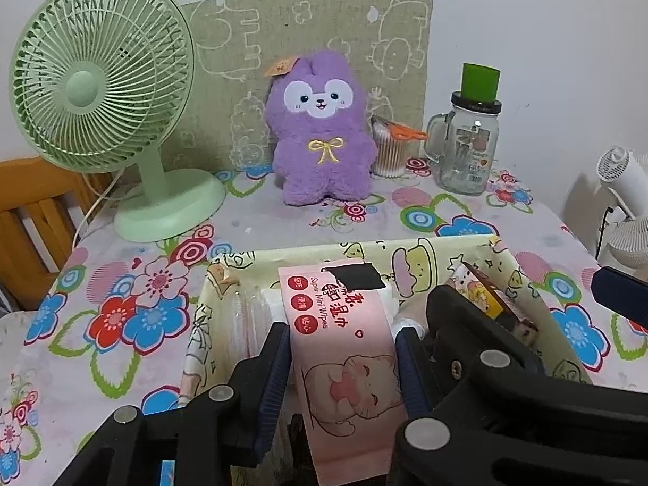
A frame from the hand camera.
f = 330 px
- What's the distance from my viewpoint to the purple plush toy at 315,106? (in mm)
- 392 millimetres
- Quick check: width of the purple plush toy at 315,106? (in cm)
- 11.6 centimetres
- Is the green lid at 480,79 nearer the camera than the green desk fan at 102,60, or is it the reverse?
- the green desk fan
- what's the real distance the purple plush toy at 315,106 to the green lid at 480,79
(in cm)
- 22.1 centimetres
